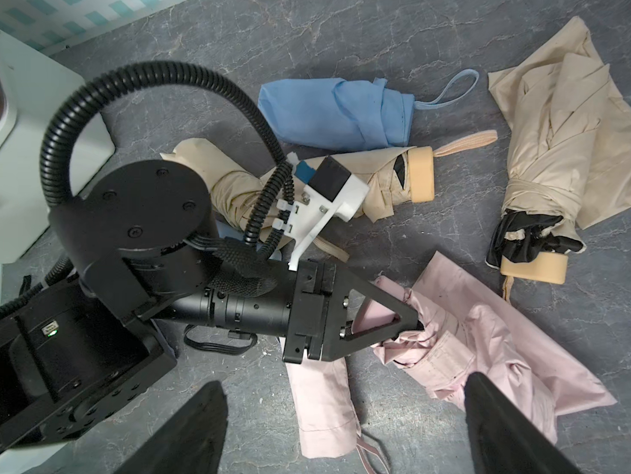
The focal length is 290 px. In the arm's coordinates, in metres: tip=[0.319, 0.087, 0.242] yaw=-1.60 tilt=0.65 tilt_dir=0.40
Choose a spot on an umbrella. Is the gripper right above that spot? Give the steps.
Umbrella: at (587, 159)
Going straight down, the gripper lands at: (403, 315)
Offset right in the image ≈ 0.157 m
Offset up in the image ≈ 0.132 m
Image right, in the arm's axes = (cos(yaw), sin(yaw)) = (cos(-1.60), sin(-1.60)) = (-0.029, -1.000)
Image up, in the arm's axes = (-sin(yaw), cos(yaw)) = (1.000, -0.029)
Move = offset right × image right + offset up × image up = 0.157 × (-0.029, -1.000) + 0.132 × (1.000, -0.029) = (0.127, -0.161) m
Goal = tip + move = (0.319, 0.087) + (0.127, -0.161) = (0.446, -0.074) m
Distance to move = √(0.127² + (-0.161)²) = 0.205 m
Lined up (within 0.02 m)? 0.205 ≥ 0.02, so no
